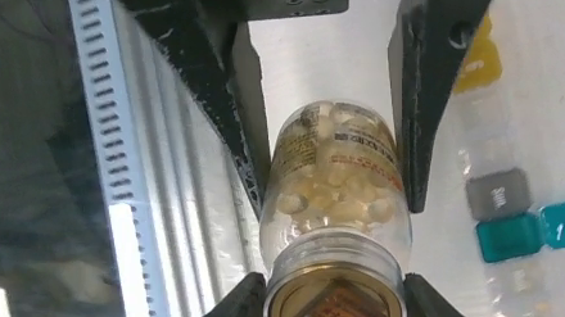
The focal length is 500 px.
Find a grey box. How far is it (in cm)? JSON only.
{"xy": [498, 195], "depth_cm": 32.4}
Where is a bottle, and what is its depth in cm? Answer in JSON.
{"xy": [335, 227], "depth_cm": 14.1}
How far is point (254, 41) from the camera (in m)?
0.38
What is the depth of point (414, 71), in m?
0.15
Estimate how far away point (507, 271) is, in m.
0.33
